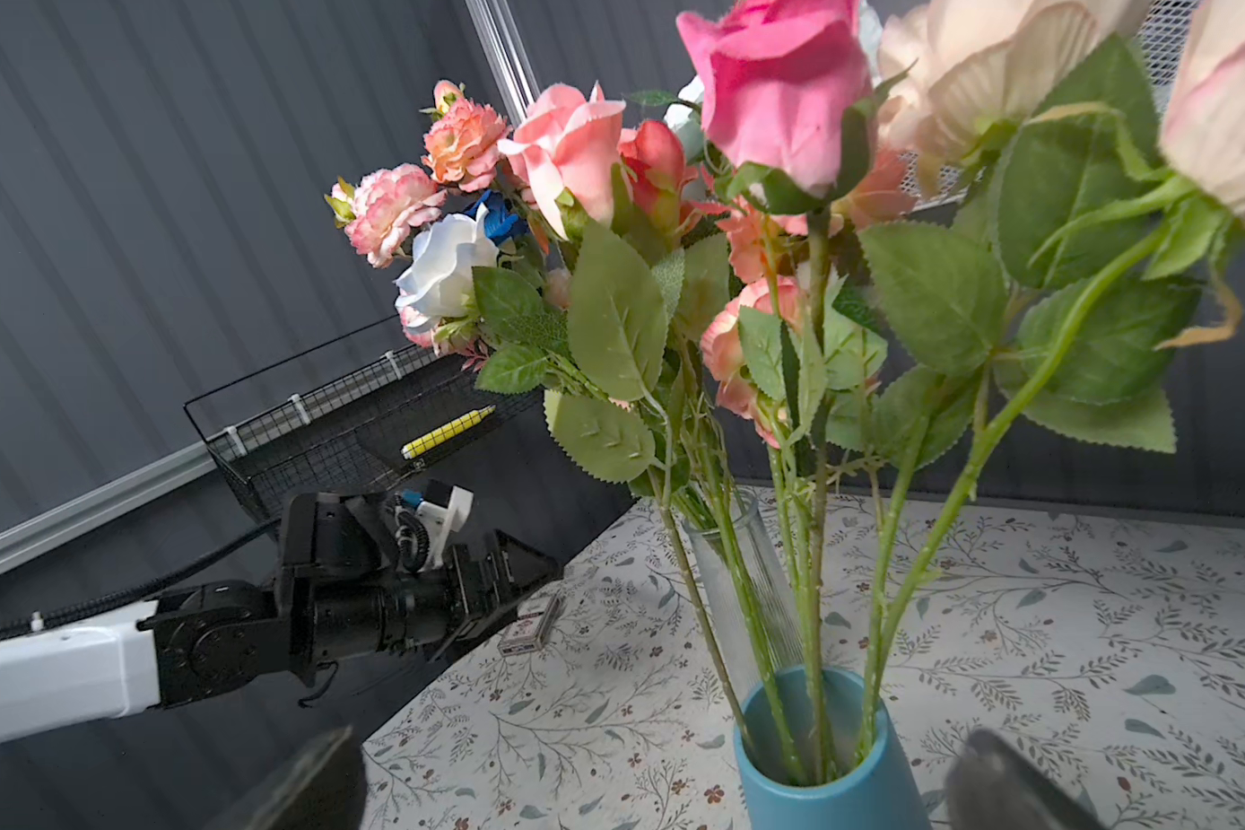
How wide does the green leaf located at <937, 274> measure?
My estimate is 1.4 in.

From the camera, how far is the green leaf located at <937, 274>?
Its depth is about 6.7 in.

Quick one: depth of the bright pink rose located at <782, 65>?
Somewhere near 6.2 in.

